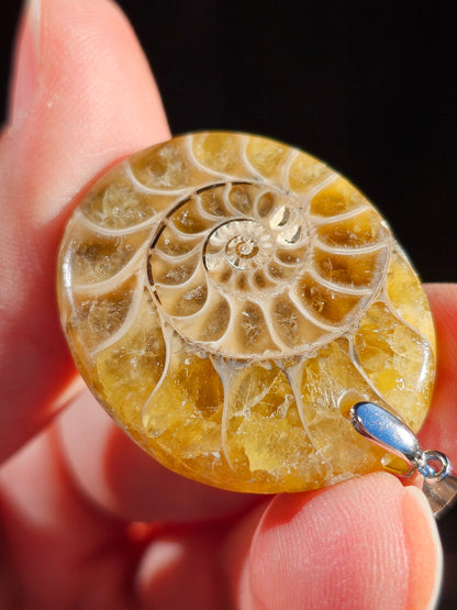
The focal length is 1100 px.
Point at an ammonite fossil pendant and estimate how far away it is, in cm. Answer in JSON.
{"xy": [243, 313], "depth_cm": 10.6}
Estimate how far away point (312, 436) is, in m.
0.102
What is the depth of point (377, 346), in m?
0.104
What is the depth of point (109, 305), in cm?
10.7
